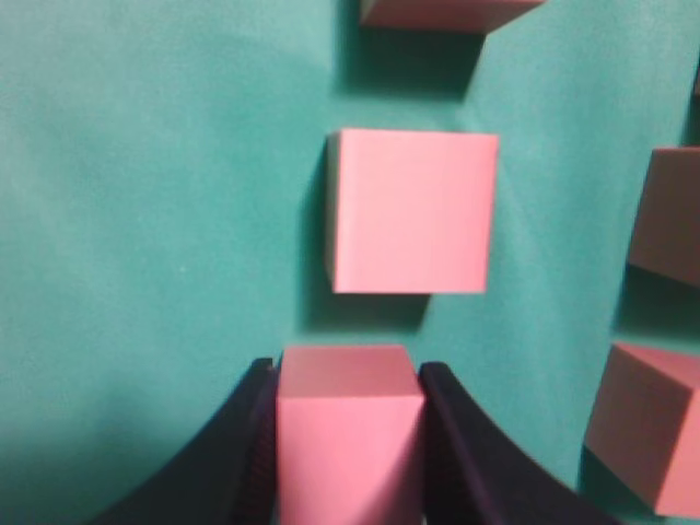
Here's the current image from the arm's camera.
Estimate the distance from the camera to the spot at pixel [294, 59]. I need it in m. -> 0.119 meters.
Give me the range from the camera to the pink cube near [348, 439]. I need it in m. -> 0.105 meters.
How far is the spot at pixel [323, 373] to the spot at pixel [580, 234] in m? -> 0.073 meters.
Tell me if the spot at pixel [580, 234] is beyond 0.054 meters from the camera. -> Yep.
